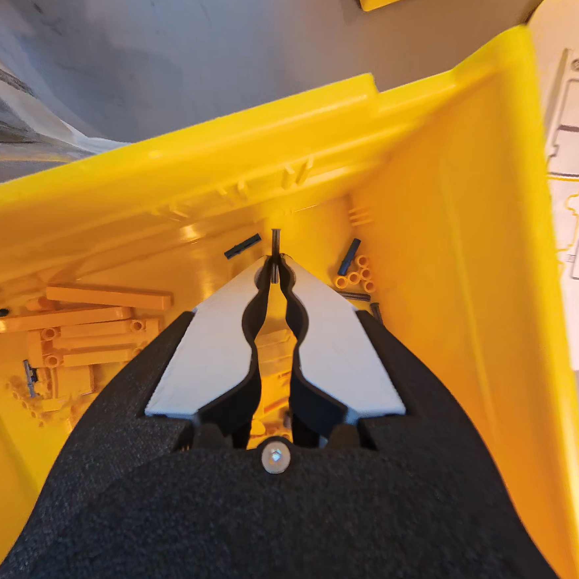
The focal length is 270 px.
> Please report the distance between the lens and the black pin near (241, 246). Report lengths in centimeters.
Roughly 15.5 centimeters from the viewpoint.
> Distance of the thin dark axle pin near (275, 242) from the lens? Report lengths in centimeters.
Its depth is about 14.0 centimeters.
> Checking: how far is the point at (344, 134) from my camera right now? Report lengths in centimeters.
Maybe 7.5 centimeters.
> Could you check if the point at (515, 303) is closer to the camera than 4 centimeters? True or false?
false
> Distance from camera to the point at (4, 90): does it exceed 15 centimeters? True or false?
false
